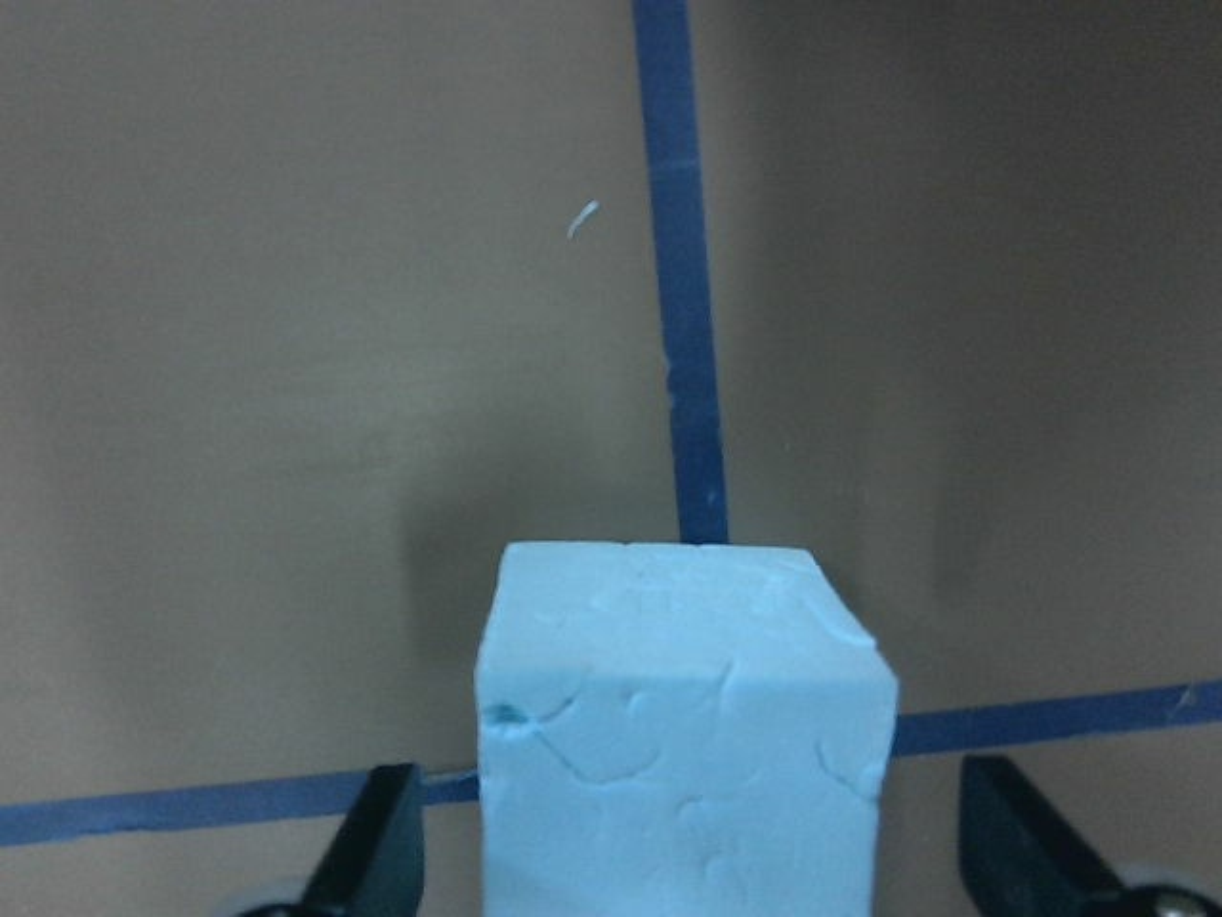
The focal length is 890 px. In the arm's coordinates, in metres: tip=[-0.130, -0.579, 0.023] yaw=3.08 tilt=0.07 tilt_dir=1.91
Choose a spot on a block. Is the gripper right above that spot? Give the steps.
Block: pixel (682, 736)
Going straight down, the gripper lands at: (684, 779)
Gap right in the image ≈ -0.004 m
Gap up in the image ≈ 0.025 m
Image right, in the arm's axes = (cos(yaw), sin(yaw)) = (cos(3.08), sin(3.08)) = (-0.998, 0.062)
Image up, in the arm's axes = (-sin(yaw), cos(yaw)) = (-0.062, -0.998)
Move = gap right × image right + gap up × image up = -0.004 × (-0.998, 0.062) + 0.025 × (-0.062, -0.998) = (0.002, -0.025) m
Goal = tip + move = (-0.130, -0.579) + (0.002, -0.025) = (-0.128, -0.604) m
Distance to move = √(0.002² + (-0.025)²) = 0.025 m
Lined up (within 0.02 m)? 0.025 ≥ 0.02, so no
